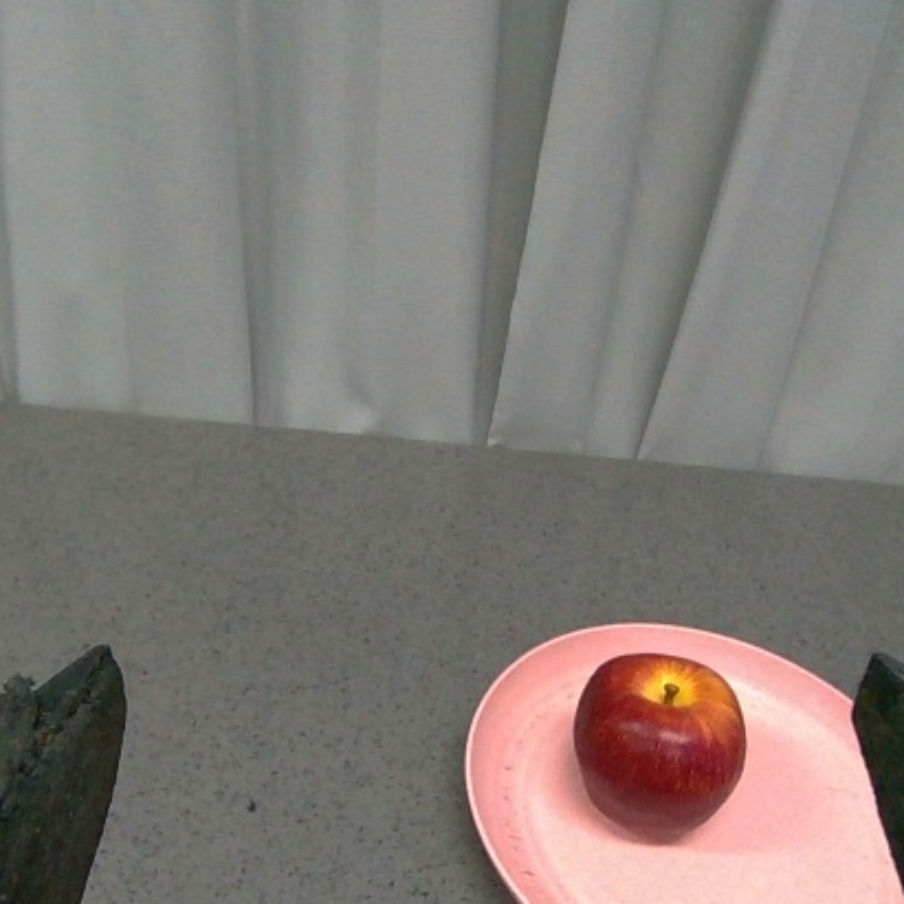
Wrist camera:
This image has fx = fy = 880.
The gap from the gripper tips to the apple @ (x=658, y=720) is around 12.1 in.
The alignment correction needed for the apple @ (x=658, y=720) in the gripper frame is 4.1 in to the right and 7.9 in down.
